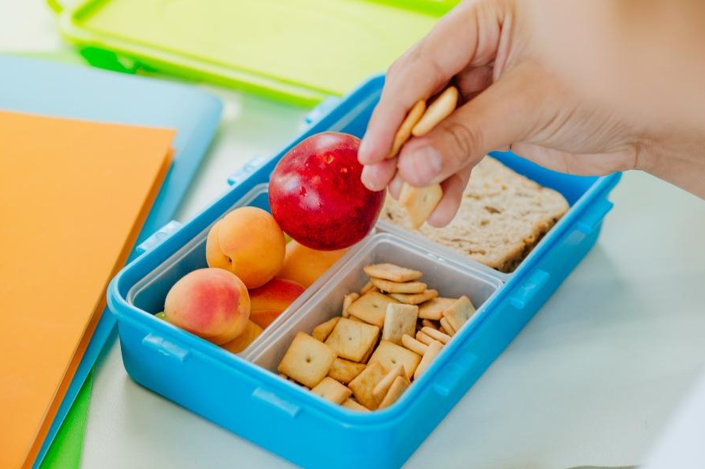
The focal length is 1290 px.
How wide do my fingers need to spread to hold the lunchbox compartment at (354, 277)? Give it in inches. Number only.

3.0

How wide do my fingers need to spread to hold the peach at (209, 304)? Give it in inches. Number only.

1.6

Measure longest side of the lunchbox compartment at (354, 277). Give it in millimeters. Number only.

122

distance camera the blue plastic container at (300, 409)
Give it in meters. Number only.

0.557

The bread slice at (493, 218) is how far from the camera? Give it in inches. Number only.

28.1

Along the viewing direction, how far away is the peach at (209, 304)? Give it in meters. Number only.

0.591

